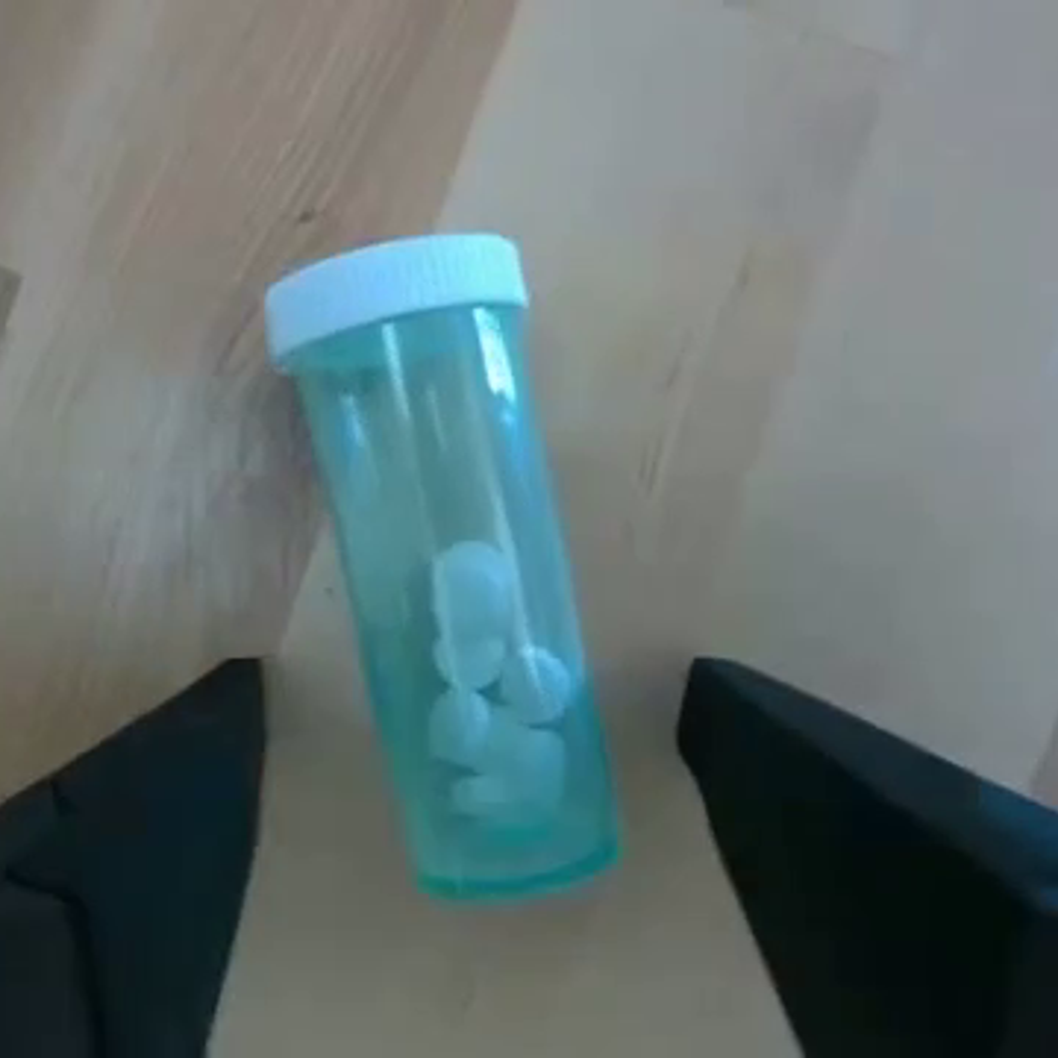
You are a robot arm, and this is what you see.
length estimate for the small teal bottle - 6.7 centimetres
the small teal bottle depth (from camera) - 9.4 centimetres
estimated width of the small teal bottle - 2.3 centimetres
